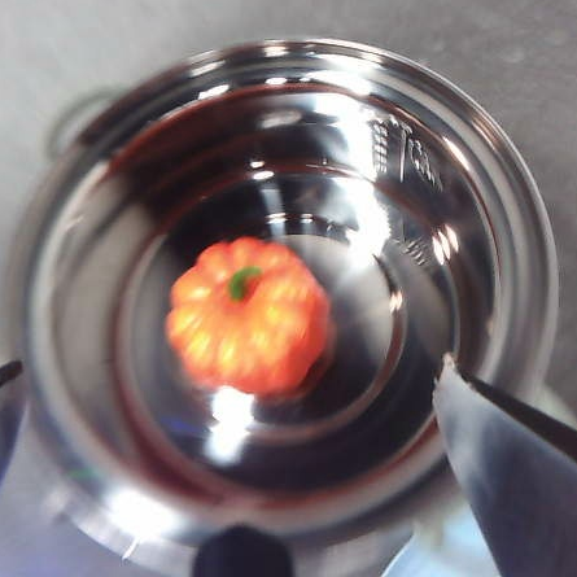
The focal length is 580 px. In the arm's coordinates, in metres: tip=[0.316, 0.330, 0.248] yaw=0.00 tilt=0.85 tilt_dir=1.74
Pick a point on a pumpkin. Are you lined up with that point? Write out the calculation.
Pumpkin: pixel (247, 323)
Spot straight below the gripper: (301, 486)
Offset right in the image ≈ -0.015 m
Offset up in the image ≈ 0.059 m
Image right, in the arm's axes = (cos(yaw), sin(yaw)) = (cos(0.00), sin(0.00)) = (1.000, 0.000)
Image up, in the arm's axes = (-sin(yaw), cos(yaw)) = (0.000, 1.000)
Move = offset right · image right + offset up · image up = -0.015 · (1.000, 0.000) + 0.059 · (0.000, 1.000) = (-0.015, 0.059) m
New position = tip + move = (0.316, 0.330) + (-0.015, 0.059) = (0.301, 0.389) m
Length of the move = √((-0.015)² + 0.059²) = 0.061 m
Lined up (within 0.02 m)? 0.061 ≥ 0.02, so no
